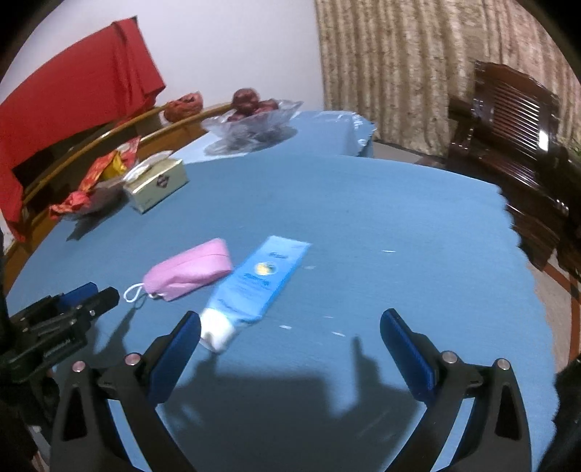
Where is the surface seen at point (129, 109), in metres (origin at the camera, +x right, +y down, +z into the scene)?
(-0.793, -0.677, 0.717)

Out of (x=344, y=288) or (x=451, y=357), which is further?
(x=344, y=288)

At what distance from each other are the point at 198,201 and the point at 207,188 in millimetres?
41

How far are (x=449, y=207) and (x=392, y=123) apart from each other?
1955 millimetres

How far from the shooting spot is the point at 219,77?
1263 millimetres

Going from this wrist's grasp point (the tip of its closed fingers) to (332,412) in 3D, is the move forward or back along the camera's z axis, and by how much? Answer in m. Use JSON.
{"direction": "back", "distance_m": 0.019}

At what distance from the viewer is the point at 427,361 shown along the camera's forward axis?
6.3 cm

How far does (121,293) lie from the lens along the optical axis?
0.208 m

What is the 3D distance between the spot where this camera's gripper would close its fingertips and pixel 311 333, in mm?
39

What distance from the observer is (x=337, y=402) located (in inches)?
4.50

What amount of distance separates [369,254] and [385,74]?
2091 millimetres

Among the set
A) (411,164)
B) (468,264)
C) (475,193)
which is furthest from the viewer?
(411,164)

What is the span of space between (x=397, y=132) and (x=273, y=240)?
6.762 feet

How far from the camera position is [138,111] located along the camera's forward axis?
0.762 m

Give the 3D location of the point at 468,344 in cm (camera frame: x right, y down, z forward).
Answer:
(13.6, 7.4, 11.9)

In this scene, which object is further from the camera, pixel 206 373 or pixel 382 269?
pixel 382 269

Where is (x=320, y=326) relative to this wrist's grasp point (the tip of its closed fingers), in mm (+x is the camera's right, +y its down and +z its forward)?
(21, 22, 28)

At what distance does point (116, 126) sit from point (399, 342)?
1.280m

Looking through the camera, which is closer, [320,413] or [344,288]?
[320,413]

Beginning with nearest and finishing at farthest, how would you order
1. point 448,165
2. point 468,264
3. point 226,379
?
point 226,379 → point 468,264 → point 448,165

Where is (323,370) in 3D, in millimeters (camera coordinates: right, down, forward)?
(22, 82, 132)

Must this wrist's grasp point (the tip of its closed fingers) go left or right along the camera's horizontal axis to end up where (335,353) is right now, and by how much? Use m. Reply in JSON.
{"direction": "right", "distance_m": 0.030}

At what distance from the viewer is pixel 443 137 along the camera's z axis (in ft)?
4.555

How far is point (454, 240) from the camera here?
19.5 centimetres

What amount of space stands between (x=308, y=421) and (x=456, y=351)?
117 mm

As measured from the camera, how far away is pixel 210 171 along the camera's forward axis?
41.0 centimetres

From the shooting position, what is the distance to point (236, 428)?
107mm
